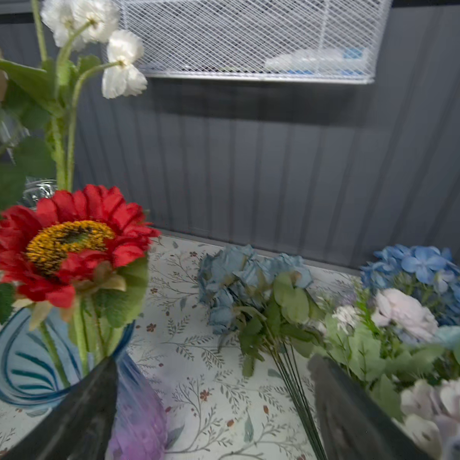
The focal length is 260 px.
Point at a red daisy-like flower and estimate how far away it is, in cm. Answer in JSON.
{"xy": [84, 229], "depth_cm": 17.1}
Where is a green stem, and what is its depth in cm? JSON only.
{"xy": [53, 347], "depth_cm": 21.6}
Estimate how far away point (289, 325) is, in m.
0.38
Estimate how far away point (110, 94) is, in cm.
31.7
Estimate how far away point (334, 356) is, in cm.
34.8
